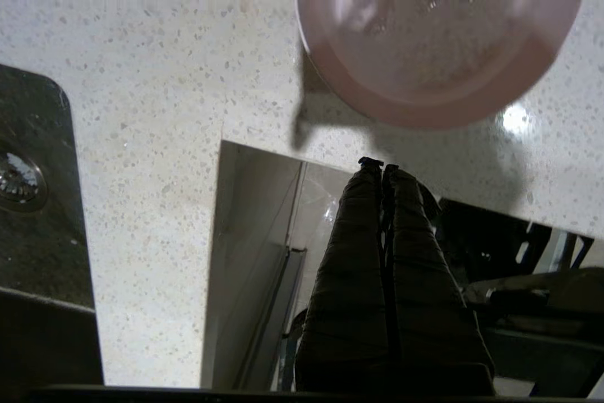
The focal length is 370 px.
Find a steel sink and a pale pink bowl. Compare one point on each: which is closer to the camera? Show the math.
Steel sink: at (17, 179), depth ≈ 52.0 cm
Pale pink bowl: at (432, 56), depth ≈ 20.3 cm
Compare the depths: 20.3 < 52.0
Closer to the camera: pale pink bowl
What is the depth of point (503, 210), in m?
0.248
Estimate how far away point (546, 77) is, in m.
0.208
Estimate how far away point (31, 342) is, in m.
0.700
